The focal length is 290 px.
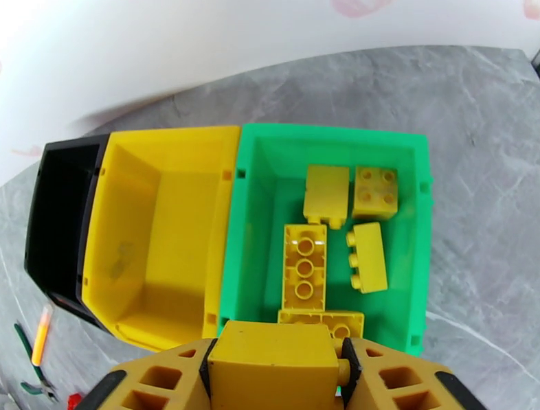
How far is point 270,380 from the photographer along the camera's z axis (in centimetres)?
6.8

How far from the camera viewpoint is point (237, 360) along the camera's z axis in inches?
2.73

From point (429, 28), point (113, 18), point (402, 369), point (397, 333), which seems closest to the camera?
point (402, 369)

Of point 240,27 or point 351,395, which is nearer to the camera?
point 351,395

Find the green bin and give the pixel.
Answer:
[260, 197]

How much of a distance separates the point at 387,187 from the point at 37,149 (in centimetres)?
46.9

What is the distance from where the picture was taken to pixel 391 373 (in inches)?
2.64

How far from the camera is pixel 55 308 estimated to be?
285 mm

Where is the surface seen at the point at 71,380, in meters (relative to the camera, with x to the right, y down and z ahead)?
(-0.276, 0.239, 0.260)

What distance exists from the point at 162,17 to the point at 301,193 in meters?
0.199

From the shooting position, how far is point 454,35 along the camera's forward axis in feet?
0.749

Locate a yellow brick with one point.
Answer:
(271, 352)

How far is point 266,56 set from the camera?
0.269 m

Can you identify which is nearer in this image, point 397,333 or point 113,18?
point 397,333

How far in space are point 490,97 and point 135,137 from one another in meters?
0.351

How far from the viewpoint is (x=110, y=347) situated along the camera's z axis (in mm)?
256

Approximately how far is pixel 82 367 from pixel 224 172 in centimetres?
32.2

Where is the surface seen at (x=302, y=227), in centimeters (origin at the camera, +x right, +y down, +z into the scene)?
(2.2, 1.6, 20.0)

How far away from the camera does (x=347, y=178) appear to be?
20.6cm
